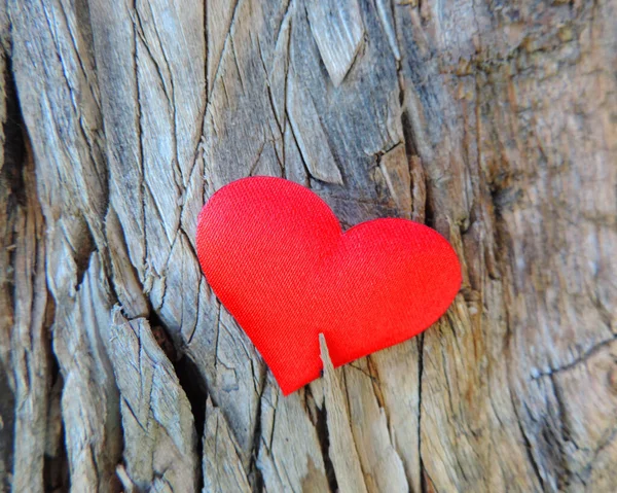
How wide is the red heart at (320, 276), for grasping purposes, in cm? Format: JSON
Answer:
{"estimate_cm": 3.3}
